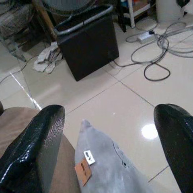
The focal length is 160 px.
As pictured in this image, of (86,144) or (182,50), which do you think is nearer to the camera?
(86,144)

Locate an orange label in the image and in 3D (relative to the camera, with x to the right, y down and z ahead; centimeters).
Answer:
[84,170], at (-2.4, 14.4, 31.8)

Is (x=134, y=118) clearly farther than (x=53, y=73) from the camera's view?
No

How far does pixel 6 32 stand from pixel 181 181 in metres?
1.648

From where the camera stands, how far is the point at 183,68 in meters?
0.920

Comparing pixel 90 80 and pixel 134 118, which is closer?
pixel 134 118

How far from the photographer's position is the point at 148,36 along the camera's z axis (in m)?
1.180

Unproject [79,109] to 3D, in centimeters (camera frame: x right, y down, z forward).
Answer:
(-9.5, 7.5, 93.3)

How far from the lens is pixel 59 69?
1292 millimetres

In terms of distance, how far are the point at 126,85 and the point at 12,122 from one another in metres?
0.650

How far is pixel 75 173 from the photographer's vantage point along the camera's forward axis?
0.362m

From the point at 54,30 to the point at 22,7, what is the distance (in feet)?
2.259

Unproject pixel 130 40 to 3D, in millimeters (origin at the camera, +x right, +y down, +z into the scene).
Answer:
(267, -440, 1275)

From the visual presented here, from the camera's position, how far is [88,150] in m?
0.333

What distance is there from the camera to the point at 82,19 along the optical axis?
98.6 centimetres

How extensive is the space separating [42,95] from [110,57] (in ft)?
1.753

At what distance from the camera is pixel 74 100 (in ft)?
3.276

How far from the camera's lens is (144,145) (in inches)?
27.20
